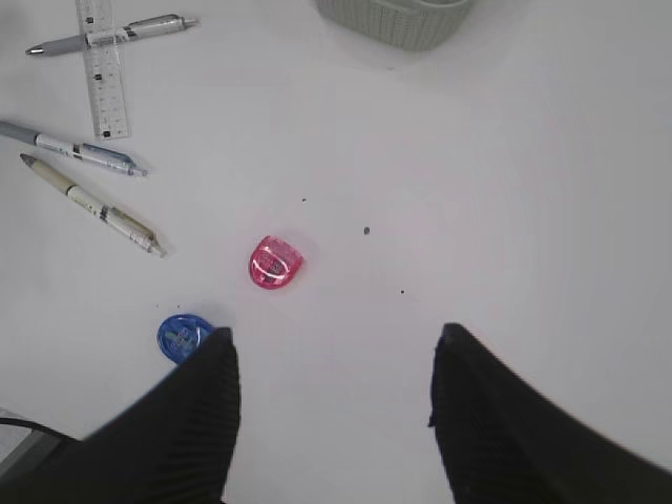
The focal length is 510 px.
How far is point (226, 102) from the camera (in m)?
0.445
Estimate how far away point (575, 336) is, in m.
0.413
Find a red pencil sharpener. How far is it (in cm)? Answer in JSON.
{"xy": [276, 261], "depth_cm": 40.5}
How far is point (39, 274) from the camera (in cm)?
42.3
